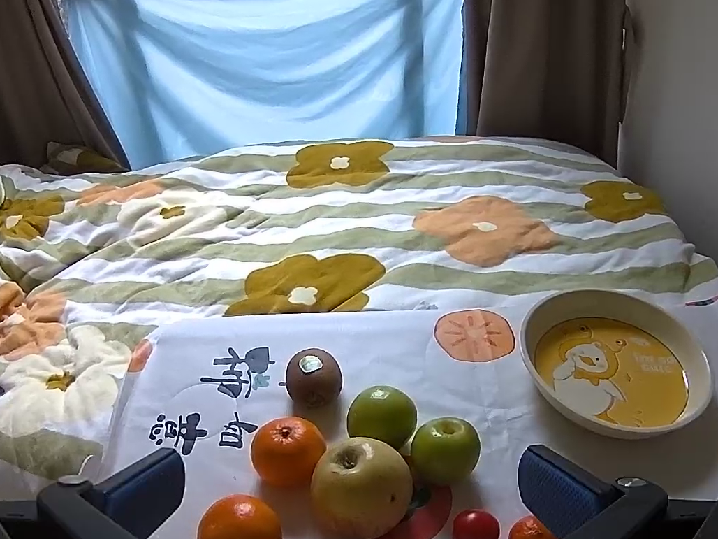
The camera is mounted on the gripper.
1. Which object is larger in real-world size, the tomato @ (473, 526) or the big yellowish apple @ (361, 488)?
the big yellowish apple
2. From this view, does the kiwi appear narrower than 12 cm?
yes
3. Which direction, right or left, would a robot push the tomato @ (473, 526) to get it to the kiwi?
left
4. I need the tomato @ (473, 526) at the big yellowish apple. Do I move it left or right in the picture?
left
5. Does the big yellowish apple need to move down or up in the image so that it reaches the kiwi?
up
